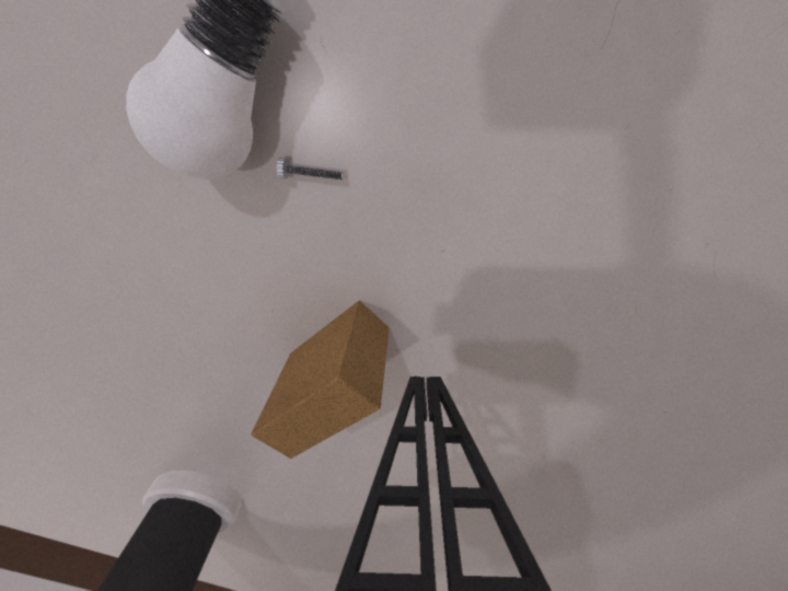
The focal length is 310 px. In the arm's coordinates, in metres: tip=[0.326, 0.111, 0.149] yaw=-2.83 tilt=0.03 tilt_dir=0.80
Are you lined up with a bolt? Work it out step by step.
Bolt: at (304, 171)
Spot straight below the gripper: (421, 287)
Offset right in the image ≈ -0.059 m
Offset up in the image ≈ 0.066 m
Image right, in the arm's axes = (cos(yaw), sin(yaw)) = (cos(-2.83), sin(-2.83)) = (-0.952, -0.307)
Image up, in the arm's axes = (-sin(yaw), cos(yaw)) = (0.307, -0.952)
Move = offset right * image right + offset up * image up = -0.059 * (-0.952, -0.307) + 0.066 * (0.307, -0.952) = (0.076, -0.045) m
Goal = tip + move = (0.326, 0.111) + (0.076, -0.045) = (0.402, 0.066) m
Length of the move = sqrt(0.076^2 + (-0.045)^2) = 0.088 m
Lined up (within 0.02 m)? 0.088 >= 0.02, so no
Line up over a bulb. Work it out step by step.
Bulb: at (204, 88)
Spot straight below the gripper: (421, 287)
Offset right in the image ≈ -0.080 m
Offset up in the image ≈ 0.098 m
Image right, in the arm's axes = (cos(yaw), sin(yaw)) = (cos(-2.83), sin(-2.83)) = (-0.952, -0.307)
Image up, in the arm's axes = (-sin(yaw), cos(yaw)) = (0.307, -0.952)
Move = offset right * image right + offset up * image up = -0.080 * (-0.952, -0.307) + 0.098 * (0.307, -0.952) = (0.106, -0.069) m
Goal = tip + move = (0.326, 0.111) + (0.106, -0.069) = (0.432, 0.042) m
Length of the move = sqrt(0.106^2 + (-0.069)^2) = 0.126 m
Lined up before moving (within 0.02 m)? 0.126 >= 0.02, so no
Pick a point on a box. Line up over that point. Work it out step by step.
Box: at (326, 383)
Spot straight below the gripper: (421, 287)
Offset right in the image ≈ -0.043 m
Offset up in the image ≈ -0.014 m
Image right, in the arm's axes = (cos(yaw), sin(yaw)) = (cos(-2.83), sin(-2.83)) = (-0.952, -0.307)
Image up, in the arm's axes = (-sin(yaw), cos(yaw)) = (0.307, -0.952)
Move = offset right * image right + offset up * image up = -0.043 * (-0.952, -0.307) + (-0.014) * (0.307, -0.952) = (0.037, 0.027) m
Goal = tip + move = (0.326, 0.111) + (0.037, 0.027) = (0.363, 0.138) m
Length of the move = sqrt(0.037^2 + 0.027^2) = 0.046 m
Lined up before moving (within 0.02 m)? 0.046 >= 0.02, so no
